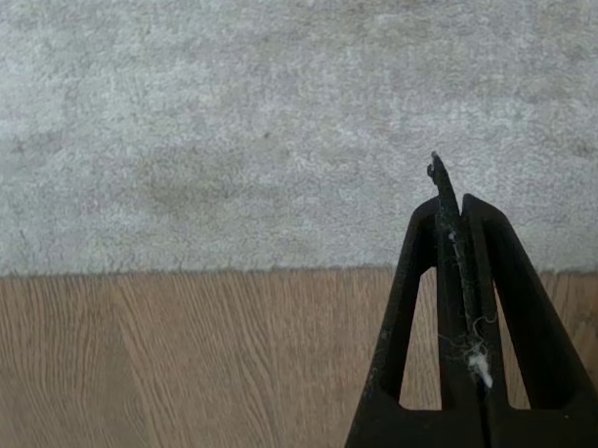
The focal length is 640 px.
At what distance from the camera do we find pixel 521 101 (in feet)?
1.467

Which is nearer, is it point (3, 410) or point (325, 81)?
point (325, 81)

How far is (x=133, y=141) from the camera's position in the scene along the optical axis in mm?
507

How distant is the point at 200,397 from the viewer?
1.951ft

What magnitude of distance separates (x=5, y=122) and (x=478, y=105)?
35.2cm

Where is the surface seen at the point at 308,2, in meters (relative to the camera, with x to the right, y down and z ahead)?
(0.008, -0.152, 0.448)

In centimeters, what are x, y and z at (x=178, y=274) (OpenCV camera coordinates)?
(-9.7, 4.3, 55.0)

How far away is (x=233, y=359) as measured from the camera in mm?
574

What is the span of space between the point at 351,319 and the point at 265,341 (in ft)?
0.257

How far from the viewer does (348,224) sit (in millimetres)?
503

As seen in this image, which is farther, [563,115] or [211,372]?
[211,372]

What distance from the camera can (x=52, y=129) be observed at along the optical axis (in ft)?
1.688

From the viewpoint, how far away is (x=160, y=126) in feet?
1.638

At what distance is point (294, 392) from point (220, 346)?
0.079m

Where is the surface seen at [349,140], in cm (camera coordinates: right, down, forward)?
(3.9, -6.2, 47.9)

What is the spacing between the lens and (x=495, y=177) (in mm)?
470

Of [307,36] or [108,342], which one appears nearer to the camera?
[307,36]

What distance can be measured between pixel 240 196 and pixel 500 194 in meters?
0.200

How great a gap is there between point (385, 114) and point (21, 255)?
317 millimetres

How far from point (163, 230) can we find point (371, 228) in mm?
165

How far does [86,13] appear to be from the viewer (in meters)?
0.477
